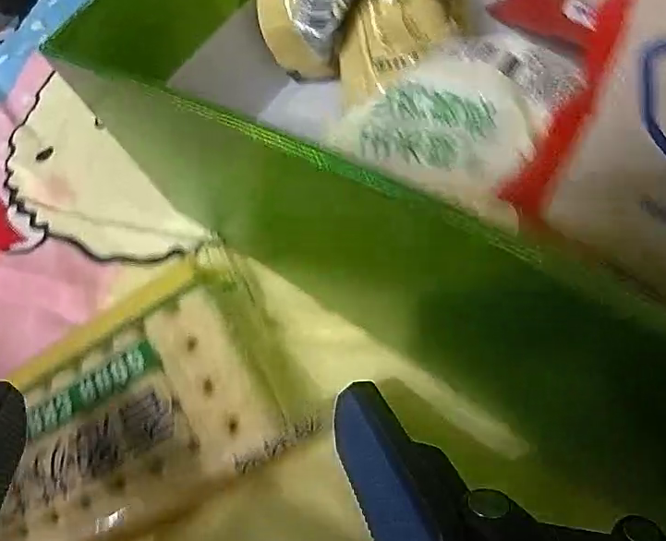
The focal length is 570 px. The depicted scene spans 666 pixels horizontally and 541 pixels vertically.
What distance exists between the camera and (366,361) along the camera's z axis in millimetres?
132

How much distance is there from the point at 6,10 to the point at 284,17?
1221mm

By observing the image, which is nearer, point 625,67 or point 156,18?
point 625,67

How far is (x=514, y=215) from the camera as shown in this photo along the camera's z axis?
3.23 inches

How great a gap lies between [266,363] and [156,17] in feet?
0.311

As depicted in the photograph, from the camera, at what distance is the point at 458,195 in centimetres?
10.6

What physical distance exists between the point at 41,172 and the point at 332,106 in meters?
0.109

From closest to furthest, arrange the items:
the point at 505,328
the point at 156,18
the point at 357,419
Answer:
the point at 505,328, the point at 357,419, the point at 156,18

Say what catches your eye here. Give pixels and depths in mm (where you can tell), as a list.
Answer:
- green box (275, 211)
- round green-printed packet (442, 119): 111 mm

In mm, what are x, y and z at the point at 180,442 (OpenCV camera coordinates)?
(-32, 38, 119)

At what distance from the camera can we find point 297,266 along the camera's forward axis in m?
0.125

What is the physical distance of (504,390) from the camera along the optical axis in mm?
96

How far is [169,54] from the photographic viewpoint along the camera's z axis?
146 mm

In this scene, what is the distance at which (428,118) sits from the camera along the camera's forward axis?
4.43 inches

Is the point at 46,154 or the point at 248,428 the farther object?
the point at 46,154

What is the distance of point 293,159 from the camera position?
0.075 meters

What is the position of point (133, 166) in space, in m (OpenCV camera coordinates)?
(-0.067, -0.035, 0.182)
